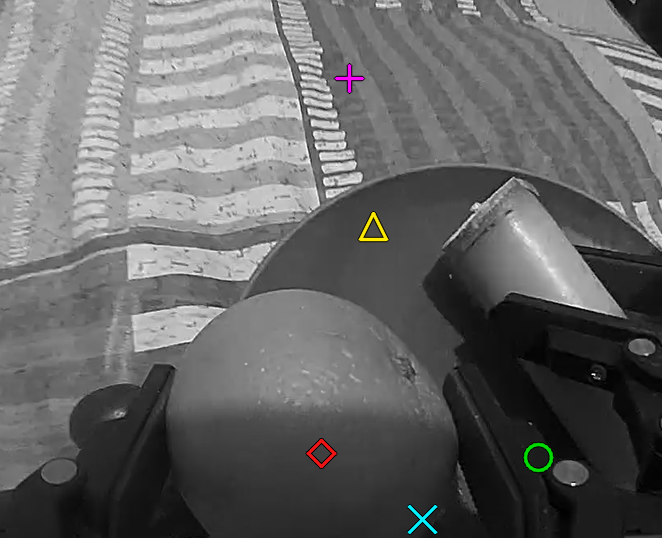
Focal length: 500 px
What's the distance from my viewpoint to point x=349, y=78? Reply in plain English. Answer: Roughly 0.234 m.
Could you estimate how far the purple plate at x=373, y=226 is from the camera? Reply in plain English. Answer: Estimated at 0.174 m.
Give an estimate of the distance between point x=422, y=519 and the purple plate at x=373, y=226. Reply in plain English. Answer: It's about 0.108 m.
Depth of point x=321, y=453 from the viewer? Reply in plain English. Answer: Depth: 0.078 m.
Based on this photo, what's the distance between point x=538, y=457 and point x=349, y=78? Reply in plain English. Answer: They're about 0.203 m apart.
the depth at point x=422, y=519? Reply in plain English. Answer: The depth is 0.087 m.
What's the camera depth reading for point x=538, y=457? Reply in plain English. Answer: About 0.079 m from the camera.
